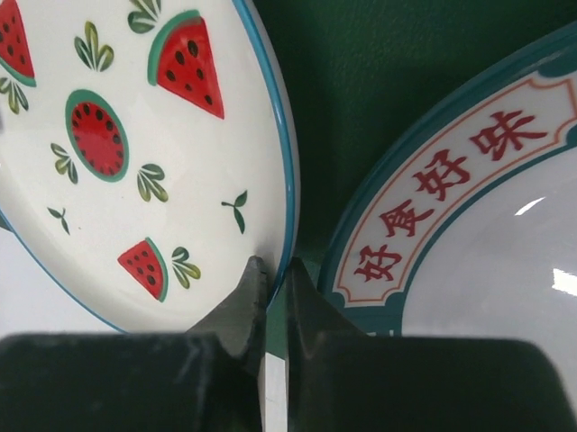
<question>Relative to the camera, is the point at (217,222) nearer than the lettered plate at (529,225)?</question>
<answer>No.</answer>
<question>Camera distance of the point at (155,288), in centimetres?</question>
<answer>19.7 centimetres.</answer>
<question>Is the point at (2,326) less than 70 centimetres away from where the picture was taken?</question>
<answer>Yes.</answer>
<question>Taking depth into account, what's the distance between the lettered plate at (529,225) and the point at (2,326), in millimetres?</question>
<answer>419 millimetres.</answer>
